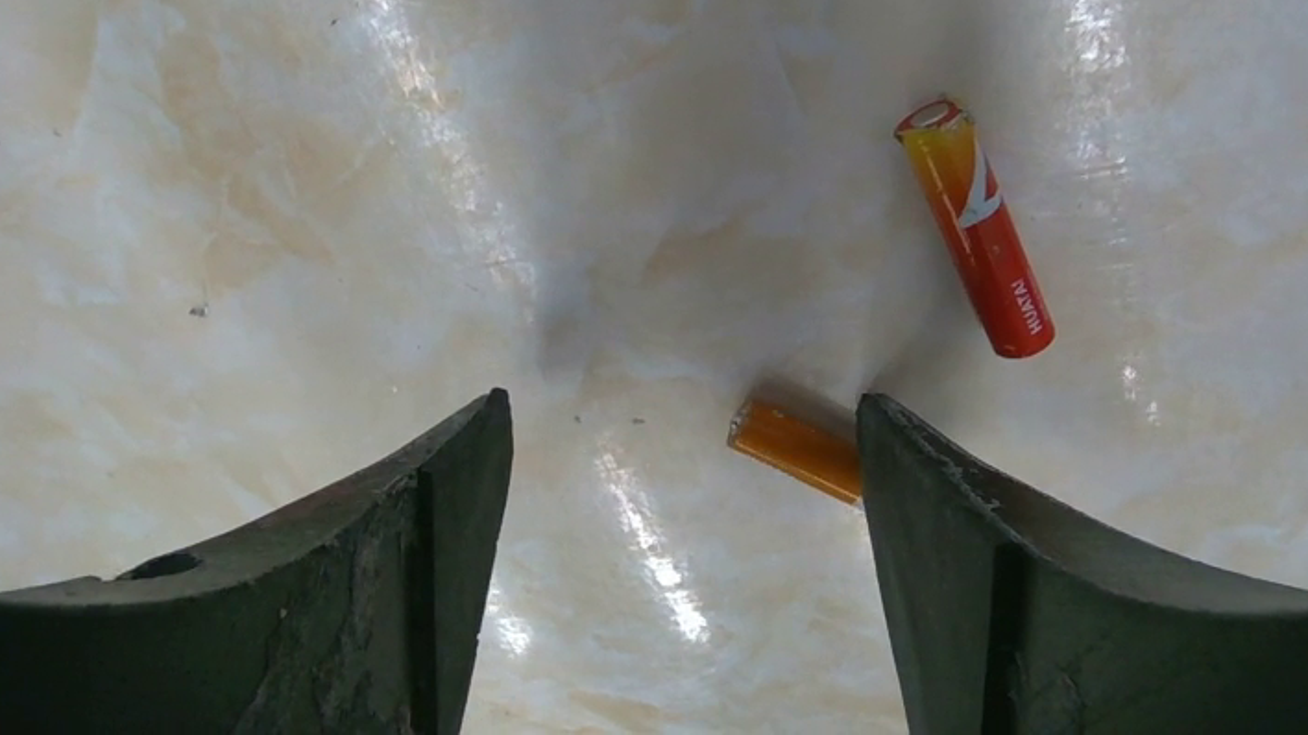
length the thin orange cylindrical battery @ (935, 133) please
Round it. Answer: Around 4 centimetres.
